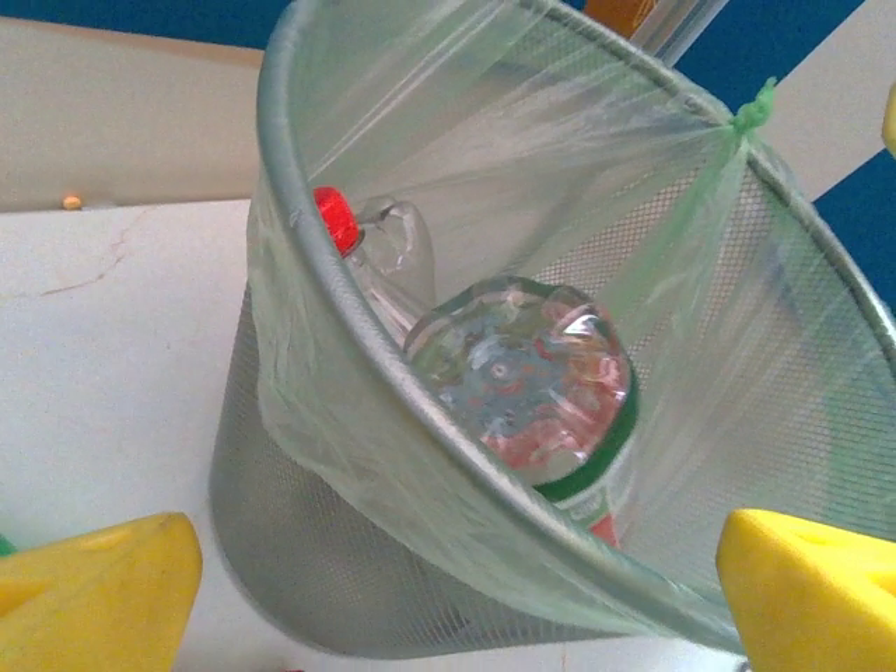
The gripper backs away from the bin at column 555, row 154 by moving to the left.
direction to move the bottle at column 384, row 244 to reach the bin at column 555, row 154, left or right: right
